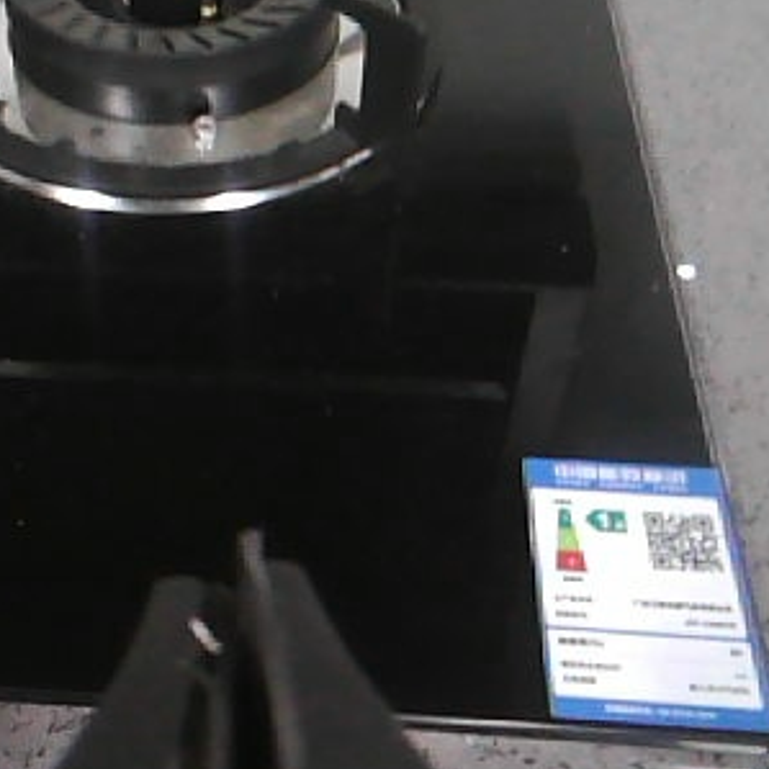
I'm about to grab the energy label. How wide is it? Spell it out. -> two inches
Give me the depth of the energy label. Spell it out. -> eleven inches
